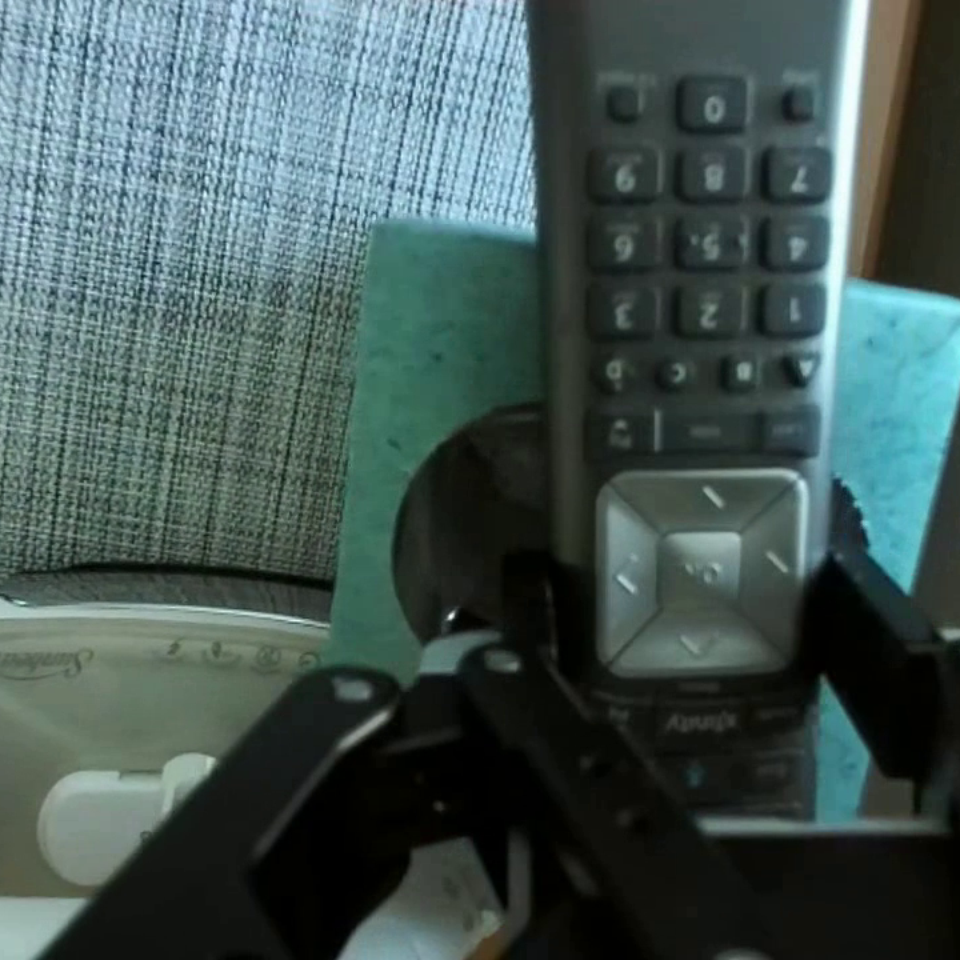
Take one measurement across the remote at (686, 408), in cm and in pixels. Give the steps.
Physical span ~ 4.2 cm
Edges: (548, 408), (831, 408)
Apparent span = 831 - 548 = 283 px
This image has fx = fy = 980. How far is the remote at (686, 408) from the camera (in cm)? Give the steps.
Distance = focal length * physical span / apparent span = 980 * 4.2 / 283 = 14.5 cm
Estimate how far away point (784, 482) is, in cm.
14.7
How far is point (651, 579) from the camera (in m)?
0.15
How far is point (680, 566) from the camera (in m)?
0.15
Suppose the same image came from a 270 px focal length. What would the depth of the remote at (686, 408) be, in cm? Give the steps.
Distance = focal length * physical span / apparent span = 270 * 4.2 / 283 = 4.0 cm
